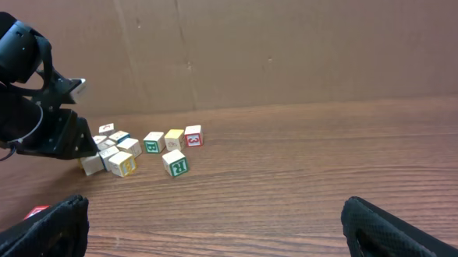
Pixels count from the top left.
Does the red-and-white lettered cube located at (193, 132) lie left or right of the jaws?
Left
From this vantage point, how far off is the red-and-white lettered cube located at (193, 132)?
483 mm
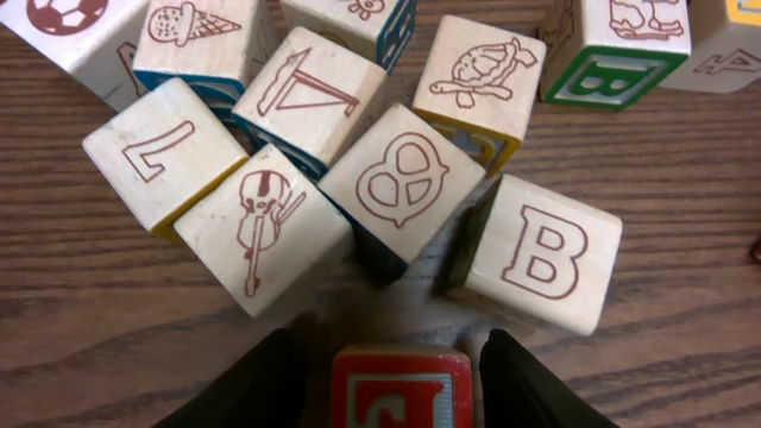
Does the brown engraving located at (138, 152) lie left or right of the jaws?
Left
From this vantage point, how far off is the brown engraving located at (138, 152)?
93 mm
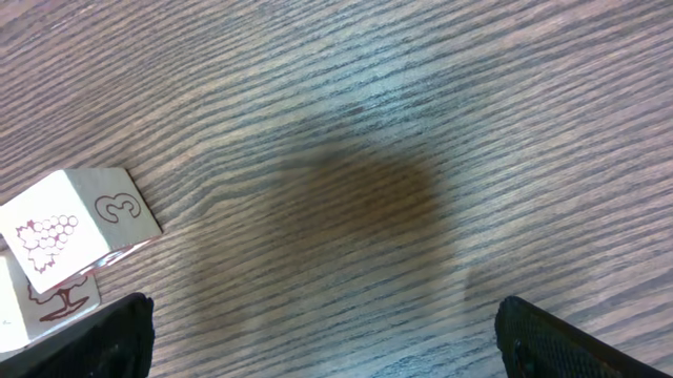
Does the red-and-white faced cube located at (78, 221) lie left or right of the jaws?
Left
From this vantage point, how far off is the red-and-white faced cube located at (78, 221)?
107 mm
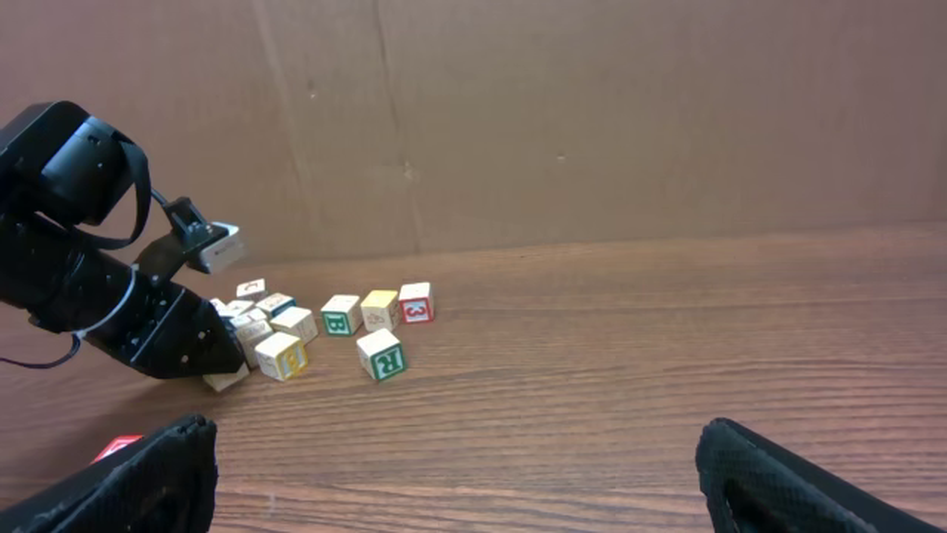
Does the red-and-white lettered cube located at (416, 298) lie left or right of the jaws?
Left
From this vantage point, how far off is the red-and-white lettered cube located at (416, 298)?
481 mm
